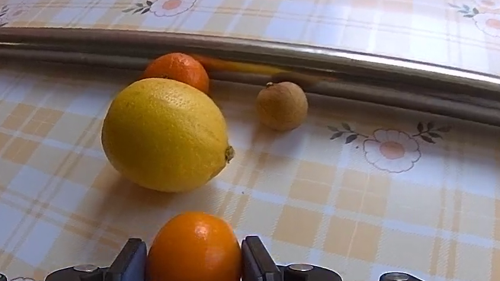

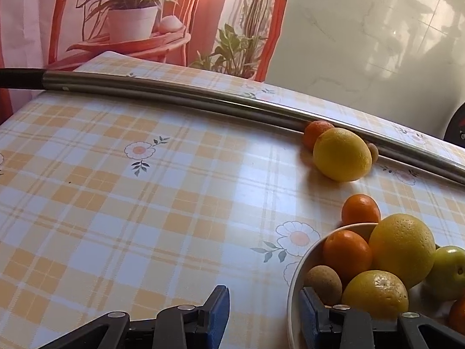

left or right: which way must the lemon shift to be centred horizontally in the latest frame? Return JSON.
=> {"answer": "left"}
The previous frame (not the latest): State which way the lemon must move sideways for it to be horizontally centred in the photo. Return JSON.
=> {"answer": "right"}
